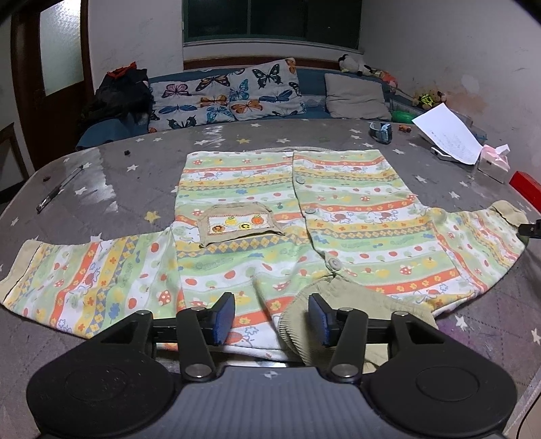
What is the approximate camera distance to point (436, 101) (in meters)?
1.608

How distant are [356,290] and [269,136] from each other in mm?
384

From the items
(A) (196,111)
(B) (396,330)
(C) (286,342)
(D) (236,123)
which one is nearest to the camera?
(B) (396,330)

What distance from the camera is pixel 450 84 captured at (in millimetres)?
1443

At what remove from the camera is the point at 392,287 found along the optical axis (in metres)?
0.203

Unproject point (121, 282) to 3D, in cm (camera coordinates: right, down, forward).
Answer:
(-13.3, 4.0, 19.0)

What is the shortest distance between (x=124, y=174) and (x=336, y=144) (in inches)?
15.49

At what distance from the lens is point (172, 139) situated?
0.465 metres

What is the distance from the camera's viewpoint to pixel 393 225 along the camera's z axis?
0.276 m

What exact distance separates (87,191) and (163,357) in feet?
1.045

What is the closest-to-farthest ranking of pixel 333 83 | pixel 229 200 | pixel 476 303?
pixel 476 303 → pixel 229 200 → pixel 333 83

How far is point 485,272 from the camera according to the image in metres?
0.214

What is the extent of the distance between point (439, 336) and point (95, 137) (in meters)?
1.491

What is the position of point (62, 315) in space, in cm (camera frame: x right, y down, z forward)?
(-18.5, 6.9, 15.6)

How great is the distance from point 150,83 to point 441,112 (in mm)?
1847

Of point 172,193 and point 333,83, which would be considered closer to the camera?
point 172,193

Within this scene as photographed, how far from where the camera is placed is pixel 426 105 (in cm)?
166.3

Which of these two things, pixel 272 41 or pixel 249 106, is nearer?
pixel 249 106

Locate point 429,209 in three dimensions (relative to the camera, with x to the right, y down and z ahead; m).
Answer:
(0.202, -0.036, 0.277)

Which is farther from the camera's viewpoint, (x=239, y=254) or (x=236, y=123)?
(x=236, y=123)

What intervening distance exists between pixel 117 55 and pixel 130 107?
69.8cm

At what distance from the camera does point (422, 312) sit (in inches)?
6.61

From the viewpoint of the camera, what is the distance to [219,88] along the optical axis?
1574 mm
